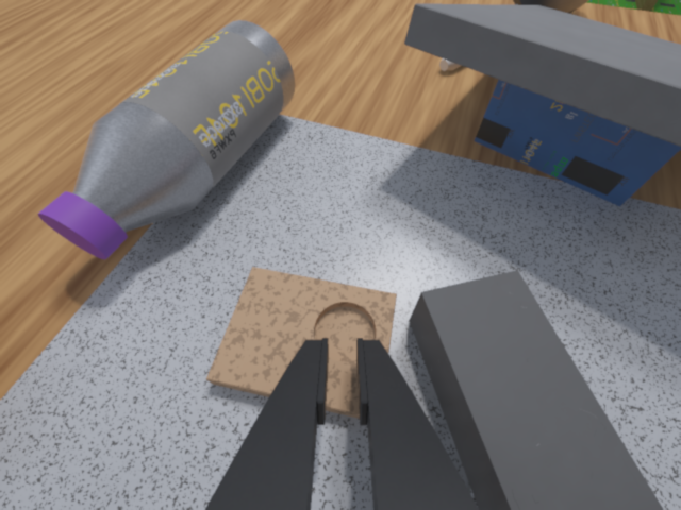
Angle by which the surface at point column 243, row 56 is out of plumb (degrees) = 58
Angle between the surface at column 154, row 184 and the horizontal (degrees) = 69
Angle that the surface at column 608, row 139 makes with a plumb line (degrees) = 0
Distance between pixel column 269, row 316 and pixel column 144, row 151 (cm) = 9.0
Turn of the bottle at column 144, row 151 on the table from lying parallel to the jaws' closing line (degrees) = 66
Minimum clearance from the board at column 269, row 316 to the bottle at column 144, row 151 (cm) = 4.7
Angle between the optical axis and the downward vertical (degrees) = 33
